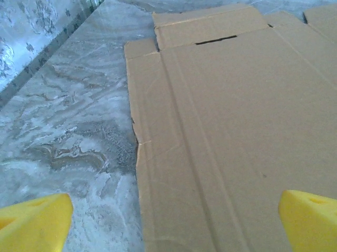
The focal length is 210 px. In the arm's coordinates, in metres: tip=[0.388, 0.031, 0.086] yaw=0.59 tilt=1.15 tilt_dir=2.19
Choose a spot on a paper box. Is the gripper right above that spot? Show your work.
Paper box: pixel (231, 131)
Where the gripper would land: (181, 238)
Error right in the image ~ 0.050 m
Error up in the image ~ 0.088 m
Image right, in the arm's axes = (cos(yaw), sin(yaw)) = (cos(0.59), sin(0.59)) = (0.831, 0.556)
Image up, in the arm's axes = (-sin(yaw), cos(yaw)) = (-0.556, 0.831)
Move = error right * image right + error up * image up = 0.050 * (0.831, 0.556) + 0.088 * (-0.556, 0.831) = (-0.007, 0.101) m
Goal = tip + move = (0.388, 0.031) + (-0.007, 0.101) = (0.381, 0.132) m
Length of the move = sqrt((-0.007)**2 + 0.101**2) = 0.101 m
Lined up (within 0.02 m)? 0.101 >= 0.02, so no
